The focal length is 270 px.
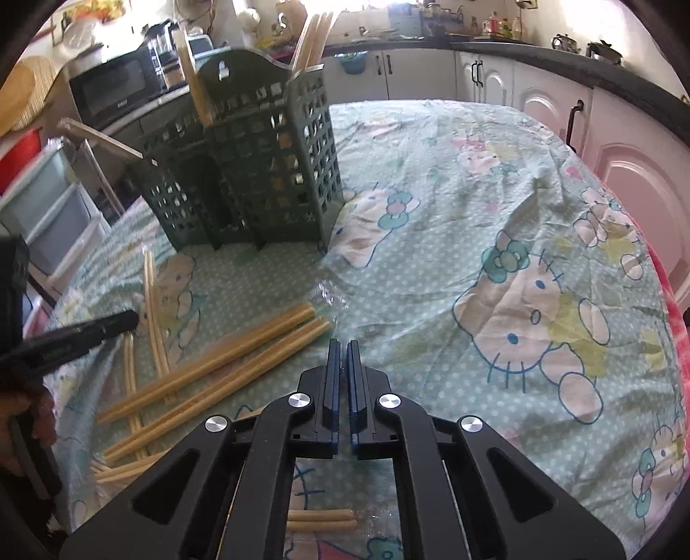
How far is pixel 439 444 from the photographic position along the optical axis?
6.3cm

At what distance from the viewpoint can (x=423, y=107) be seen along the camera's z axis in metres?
0.39

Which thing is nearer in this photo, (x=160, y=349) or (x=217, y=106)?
(x=160, y=349)

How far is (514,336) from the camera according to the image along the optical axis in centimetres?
12.0

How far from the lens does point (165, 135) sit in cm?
19.0

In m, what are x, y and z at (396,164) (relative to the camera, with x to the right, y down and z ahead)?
(0.056, -0.124, 0.254)

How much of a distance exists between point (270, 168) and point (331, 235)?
0.07 metres

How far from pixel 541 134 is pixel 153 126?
1.67 m

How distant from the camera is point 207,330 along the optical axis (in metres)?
0.16

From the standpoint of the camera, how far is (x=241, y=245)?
8.39 inches

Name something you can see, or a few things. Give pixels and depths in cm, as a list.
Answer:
- dark green lattice utensil holder (259, 172): 15.4 cm
- cartoon-print tablecloth (475, 207): 19.1 cm

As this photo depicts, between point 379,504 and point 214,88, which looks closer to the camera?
point 379,504

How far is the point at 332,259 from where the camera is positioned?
0.18 m

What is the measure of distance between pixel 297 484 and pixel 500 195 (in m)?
0.26

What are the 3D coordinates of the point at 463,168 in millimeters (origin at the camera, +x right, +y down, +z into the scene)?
(124, -119, 234)

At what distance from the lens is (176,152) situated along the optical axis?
0.14m

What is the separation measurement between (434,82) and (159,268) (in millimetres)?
1596

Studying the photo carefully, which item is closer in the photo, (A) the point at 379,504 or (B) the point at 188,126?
(A) the point at 379,504
